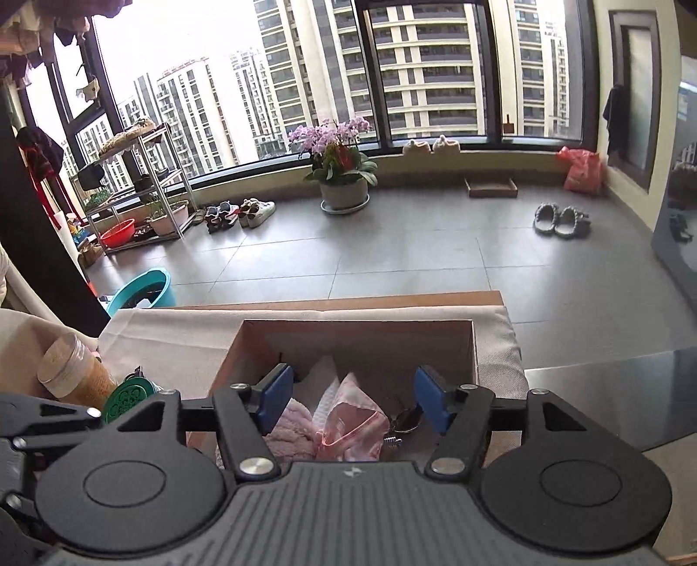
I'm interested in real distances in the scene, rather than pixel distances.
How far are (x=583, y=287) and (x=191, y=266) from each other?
189.3 cm

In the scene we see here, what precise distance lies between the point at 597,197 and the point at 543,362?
130.9cm

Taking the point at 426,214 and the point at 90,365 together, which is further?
the point at 426,214

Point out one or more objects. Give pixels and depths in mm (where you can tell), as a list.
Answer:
- pale cloth [174, 340]: 371 mm
- green round lid [129, 399]
- tan jar [72, 370]
- open cardboard box [357, 338]
- wooden table [418, 301]

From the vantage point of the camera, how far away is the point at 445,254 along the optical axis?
1.296m

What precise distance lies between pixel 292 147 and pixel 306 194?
35.3 centimetres

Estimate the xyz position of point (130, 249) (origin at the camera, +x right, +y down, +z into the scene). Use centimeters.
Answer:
(-179.3, -36.8, 211.3)

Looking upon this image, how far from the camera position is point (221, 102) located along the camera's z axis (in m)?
1.751

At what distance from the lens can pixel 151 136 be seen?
5.267ft

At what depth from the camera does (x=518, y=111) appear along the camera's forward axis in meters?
1.533

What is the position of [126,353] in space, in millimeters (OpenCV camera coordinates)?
(-325, 83, 373)

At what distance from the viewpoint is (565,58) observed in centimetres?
121.2

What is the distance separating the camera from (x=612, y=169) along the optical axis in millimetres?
1320

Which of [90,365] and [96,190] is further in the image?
[96,190]

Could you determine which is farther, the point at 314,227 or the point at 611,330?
the point at 314,227

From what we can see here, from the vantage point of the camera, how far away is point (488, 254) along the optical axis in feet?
4.089

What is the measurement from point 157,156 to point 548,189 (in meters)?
2.532

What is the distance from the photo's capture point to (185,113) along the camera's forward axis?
1798 millimetres
